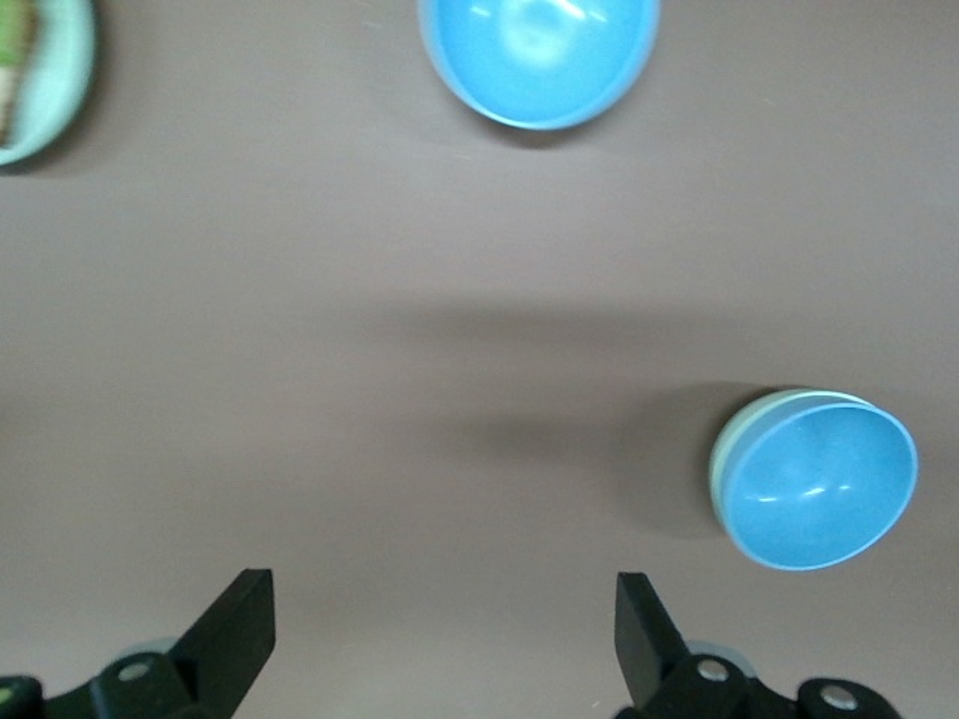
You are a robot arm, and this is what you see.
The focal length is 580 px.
Is the blue bowl seen at column 534, row 63 at a distance of less than 44 centimeters from the tips of the gripper fingers? Answer yes or no.
Answer:
yes
Determine how far the end effector tips are from the green plate seen at column 57, row 78. Report lengths in centimeters.
Answer:
around 44.8 centimeters
